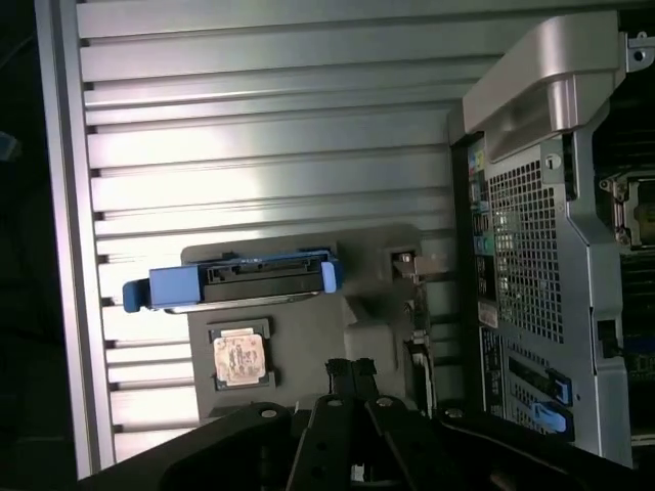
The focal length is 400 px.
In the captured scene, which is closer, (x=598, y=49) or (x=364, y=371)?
(x=364, y=371)

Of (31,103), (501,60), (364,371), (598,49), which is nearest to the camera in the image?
(364,371)

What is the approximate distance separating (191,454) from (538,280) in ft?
0.780

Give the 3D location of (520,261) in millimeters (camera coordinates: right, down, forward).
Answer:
(134, 8, 278)

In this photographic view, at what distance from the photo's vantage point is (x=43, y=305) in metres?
1.210

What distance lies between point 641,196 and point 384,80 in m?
0.252

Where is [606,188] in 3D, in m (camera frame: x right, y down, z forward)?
(0.249, -0.055, 0.355)

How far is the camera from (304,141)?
1.213 feet

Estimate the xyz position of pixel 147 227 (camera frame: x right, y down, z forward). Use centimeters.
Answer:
(-16.5, -2.1, 37.1)

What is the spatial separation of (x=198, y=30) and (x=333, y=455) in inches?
15.49

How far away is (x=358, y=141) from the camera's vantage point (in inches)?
14.61

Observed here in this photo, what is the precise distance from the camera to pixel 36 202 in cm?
120.4

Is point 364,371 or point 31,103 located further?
point 31,103

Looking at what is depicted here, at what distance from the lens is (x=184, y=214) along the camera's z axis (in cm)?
37.0

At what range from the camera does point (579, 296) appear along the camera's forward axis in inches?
8.46

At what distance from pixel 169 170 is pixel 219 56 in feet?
0.373

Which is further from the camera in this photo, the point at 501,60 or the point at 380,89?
the point at 380,89

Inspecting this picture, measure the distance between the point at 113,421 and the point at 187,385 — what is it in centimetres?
8.0

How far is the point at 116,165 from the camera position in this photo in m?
0.371

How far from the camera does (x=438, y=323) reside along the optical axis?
1.231ft

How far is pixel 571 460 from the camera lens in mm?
80

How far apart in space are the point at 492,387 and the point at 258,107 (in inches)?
13.00

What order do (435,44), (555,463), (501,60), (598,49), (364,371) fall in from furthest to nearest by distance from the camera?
1. (435,44)
2. (501,60)
3. (598,49)
4. (364,371)
5. (555,463)
